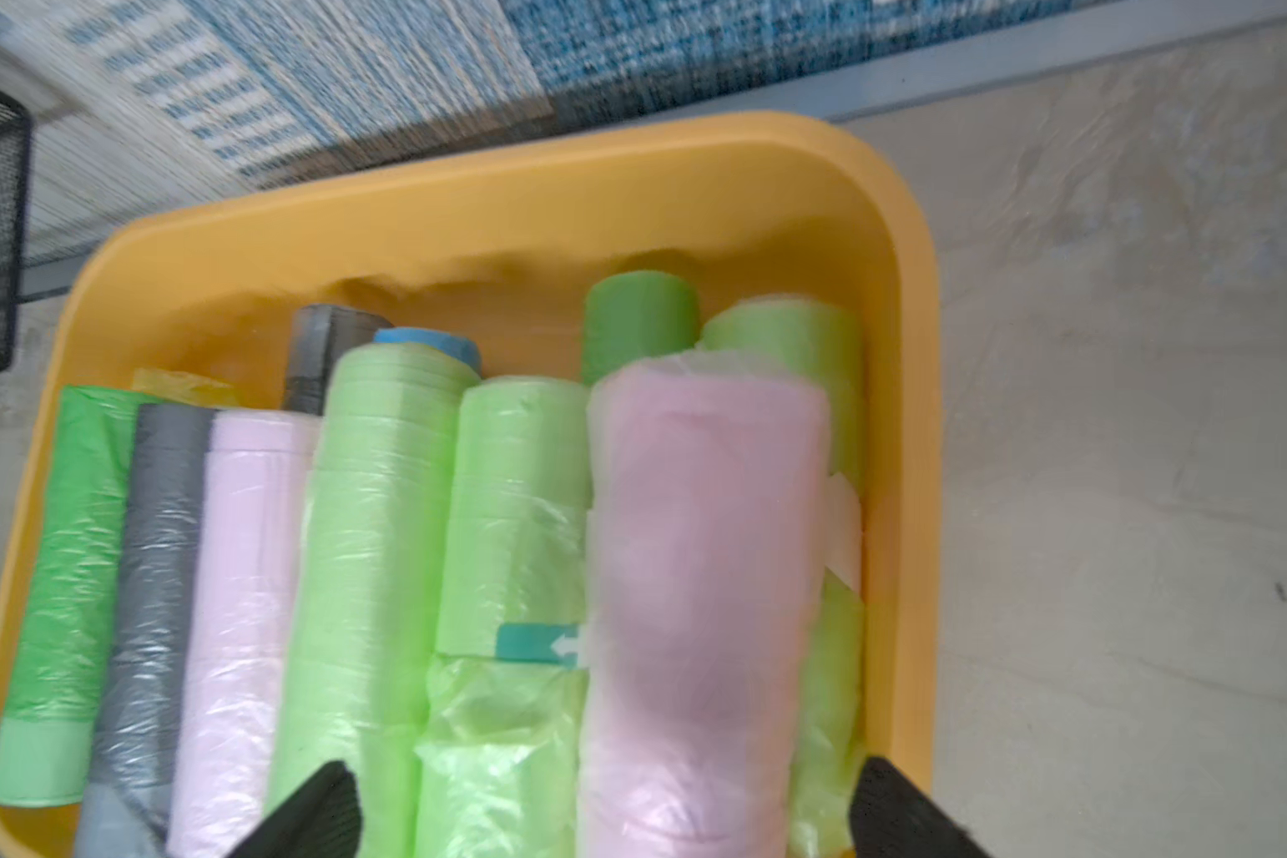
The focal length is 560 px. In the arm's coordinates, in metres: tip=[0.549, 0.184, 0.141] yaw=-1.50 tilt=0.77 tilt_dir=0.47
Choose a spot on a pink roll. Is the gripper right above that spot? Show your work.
Pink roll: pixel (704, 596)
Going straight down, the gripper lands at: (643, 774)
Offset right in the image ≈ 0.014 m
Offset up in the image ≈ 0.034 m
Image right, in the arm's axes = (cos(yaw), sin(yaw)) = (cos(-1.50), sin(-1.50)) = (0.071, -0.997)
Image up, in the arm's axes = (-sin(yaw), cos(yaw)) = (0.997, 0.071)
Move = offset right * image right + offset up * image up = 0.014 * (0.071, -0.997) + 0.034 * (0.997, 0.071) = (0.035, -0.012) m
Goal = tip + move = (0.549, 0.184) + (0.035, -0.012) = (0.584, 0.172) m
Length of the move = sqrt(0.035^2 + (-0.012)^2) = 0.037 m
Lined up (within 0.02 m)? 0.037 >= 0.02, so no
